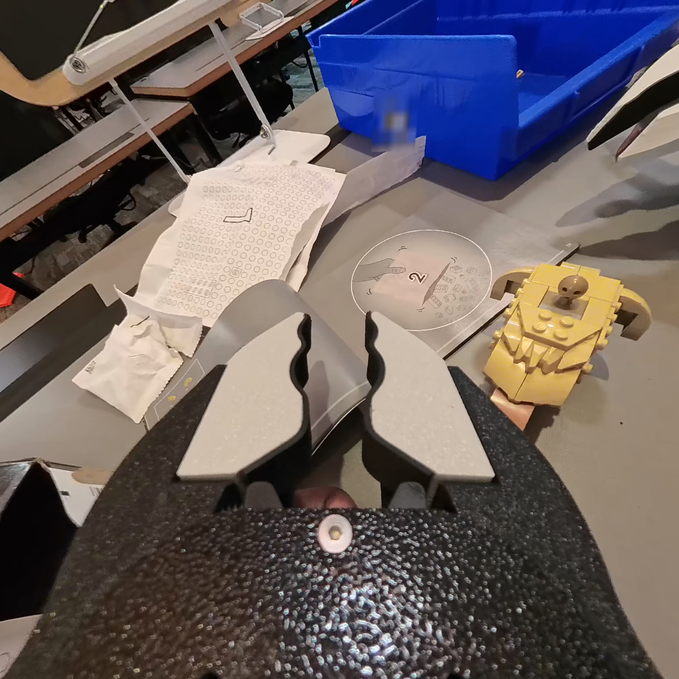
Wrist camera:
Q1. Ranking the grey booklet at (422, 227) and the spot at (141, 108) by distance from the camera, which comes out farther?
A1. The spot at (141, 108) is the more distant one.

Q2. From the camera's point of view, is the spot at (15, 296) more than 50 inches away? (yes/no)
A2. Yes

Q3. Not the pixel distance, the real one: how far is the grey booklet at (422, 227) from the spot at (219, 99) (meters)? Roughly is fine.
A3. It's about 1.78 meters.

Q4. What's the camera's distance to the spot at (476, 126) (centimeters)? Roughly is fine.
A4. 24 centimeters or so.

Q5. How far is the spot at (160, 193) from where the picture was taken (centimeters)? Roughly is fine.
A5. Roughly 267 centimeters.

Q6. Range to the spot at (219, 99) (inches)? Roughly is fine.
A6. It's 57 inches away.

